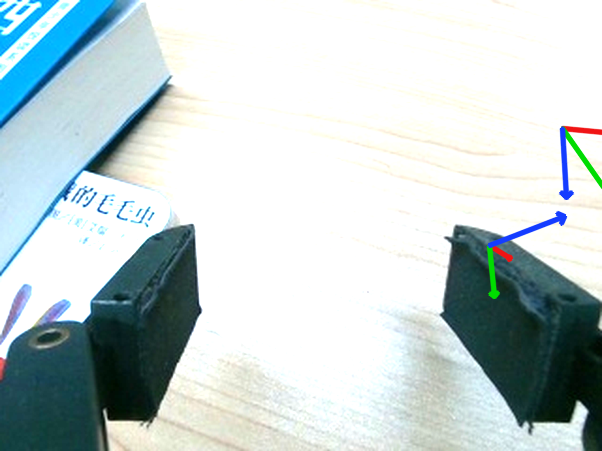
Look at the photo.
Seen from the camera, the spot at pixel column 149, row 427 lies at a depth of 0.12 m.
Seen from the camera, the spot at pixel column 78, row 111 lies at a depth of 0.14 m.
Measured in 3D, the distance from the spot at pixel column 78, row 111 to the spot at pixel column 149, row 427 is 0.11 m.
